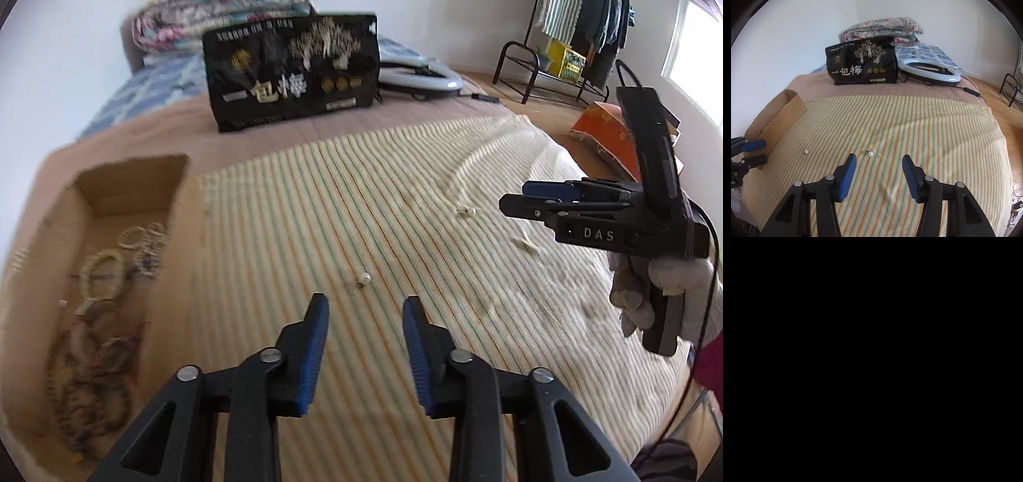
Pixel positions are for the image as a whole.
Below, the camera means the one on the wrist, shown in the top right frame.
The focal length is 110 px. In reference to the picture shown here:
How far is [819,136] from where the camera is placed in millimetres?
215

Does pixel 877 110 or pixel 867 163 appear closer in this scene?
pixel 867 163

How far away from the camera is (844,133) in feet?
0.694

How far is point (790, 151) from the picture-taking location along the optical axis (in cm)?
19.4

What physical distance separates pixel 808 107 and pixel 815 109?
0.046 m

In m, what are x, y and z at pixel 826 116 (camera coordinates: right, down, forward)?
(-0.124, -0.024, 0.254)

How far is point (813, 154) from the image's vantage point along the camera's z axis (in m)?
0.187

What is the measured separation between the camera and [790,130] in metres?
0.243

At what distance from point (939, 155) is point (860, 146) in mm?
134

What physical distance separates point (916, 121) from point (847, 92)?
0.724 ft

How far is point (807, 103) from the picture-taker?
1.040ft

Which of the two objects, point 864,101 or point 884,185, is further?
point 864,101

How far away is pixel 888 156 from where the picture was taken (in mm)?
172

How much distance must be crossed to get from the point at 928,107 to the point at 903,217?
0.216 metres

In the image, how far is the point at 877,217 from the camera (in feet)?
0.372

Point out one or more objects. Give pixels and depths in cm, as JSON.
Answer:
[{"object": "striped blanket", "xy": [913, 127], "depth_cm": 20.1}]

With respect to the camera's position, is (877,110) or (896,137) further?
(877,110)

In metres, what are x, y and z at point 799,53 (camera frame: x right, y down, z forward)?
(-0.537, -0.507, 0.504)
